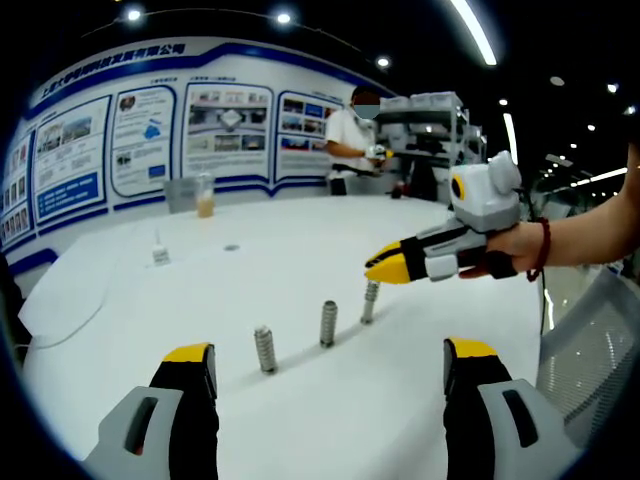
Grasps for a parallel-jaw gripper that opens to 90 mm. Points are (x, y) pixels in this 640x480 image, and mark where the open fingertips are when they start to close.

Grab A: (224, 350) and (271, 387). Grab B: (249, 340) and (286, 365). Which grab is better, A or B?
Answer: B

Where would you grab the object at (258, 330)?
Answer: [[246, 355], [285, 350]]

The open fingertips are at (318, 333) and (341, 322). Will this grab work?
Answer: Yes

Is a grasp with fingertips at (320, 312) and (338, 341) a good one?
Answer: Yes

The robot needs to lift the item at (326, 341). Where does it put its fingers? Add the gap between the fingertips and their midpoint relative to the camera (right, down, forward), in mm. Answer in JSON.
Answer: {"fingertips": [[306, 338], [347, 315]], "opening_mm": 59, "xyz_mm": [3, 86, 213]}

